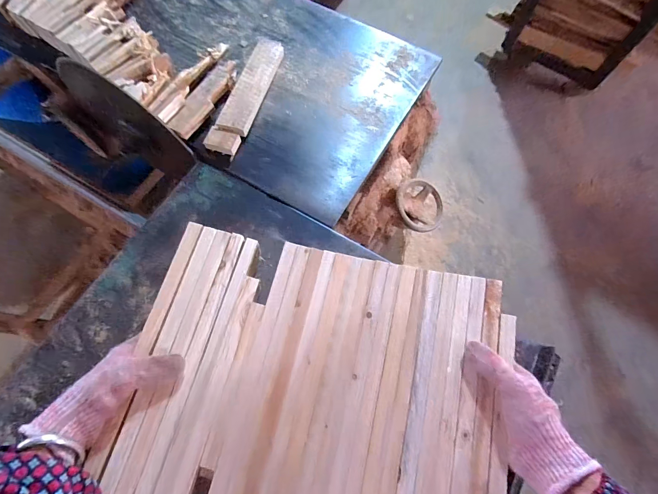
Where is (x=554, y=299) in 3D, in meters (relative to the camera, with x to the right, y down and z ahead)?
(0.831, 0.194, 1.205)

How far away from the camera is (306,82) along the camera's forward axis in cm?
58.6

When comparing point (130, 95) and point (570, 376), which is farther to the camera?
point (570, 376)

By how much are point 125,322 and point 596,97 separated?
173.1 centimetres

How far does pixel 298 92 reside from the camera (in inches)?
22.80

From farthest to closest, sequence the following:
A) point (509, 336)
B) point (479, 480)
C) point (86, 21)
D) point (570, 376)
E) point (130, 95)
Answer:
point (570, 376) → point (86, 21) → point (130, 95) → point (509, 336) → point (479, 480)

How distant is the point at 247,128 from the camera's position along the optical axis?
20.95 inches

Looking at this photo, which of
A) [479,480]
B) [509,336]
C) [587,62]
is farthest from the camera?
[587,62]

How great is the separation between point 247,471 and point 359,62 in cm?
64.0

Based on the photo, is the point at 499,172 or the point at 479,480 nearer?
the point at 479,480

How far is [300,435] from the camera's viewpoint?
0.356 meters

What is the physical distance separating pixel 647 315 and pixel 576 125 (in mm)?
800

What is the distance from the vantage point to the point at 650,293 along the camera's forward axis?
1.294m

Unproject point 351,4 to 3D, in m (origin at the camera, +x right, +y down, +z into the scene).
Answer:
(0.118, -1.303, 1.759)

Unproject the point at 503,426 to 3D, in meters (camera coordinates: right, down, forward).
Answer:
(0.182, 0.187, 0.342)

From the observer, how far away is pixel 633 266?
4.304ft

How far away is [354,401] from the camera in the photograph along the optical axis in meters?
0.365

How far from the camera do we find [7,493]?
248 mm

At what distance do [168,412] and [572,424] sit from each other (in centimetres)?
131.3

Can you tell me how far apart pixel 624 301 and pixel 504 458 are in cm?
135.9

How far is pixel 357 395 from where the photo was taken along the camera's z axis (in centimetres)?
36.7

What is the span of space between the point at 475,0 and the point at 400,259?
1.262 meters
